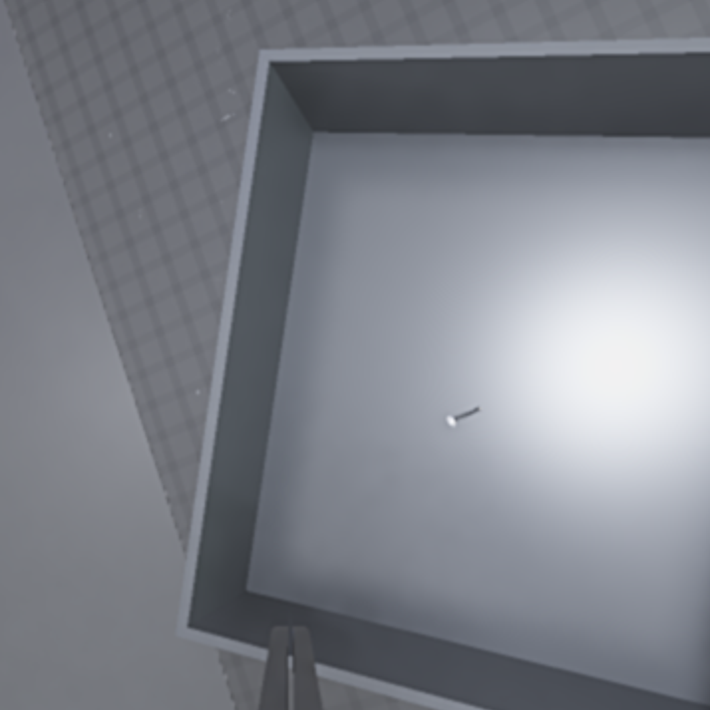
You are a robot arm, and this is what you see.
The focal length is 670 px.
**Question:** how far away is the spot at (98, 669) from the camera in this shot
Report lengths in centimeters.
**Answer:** 111.8 cm

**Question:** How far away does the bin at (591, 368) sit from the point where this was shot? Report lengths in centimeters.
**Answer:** 35.4 cm

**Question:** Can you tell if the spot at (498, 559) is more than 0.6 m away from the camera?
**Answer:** No

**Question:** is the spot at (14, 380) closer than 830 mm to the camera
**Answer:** No

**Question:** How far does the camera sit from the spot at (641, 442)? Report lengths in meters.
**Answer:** 0.345 m

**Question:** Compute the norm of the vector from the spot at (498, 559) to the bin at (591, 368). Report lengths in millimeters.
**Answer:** 109 mm

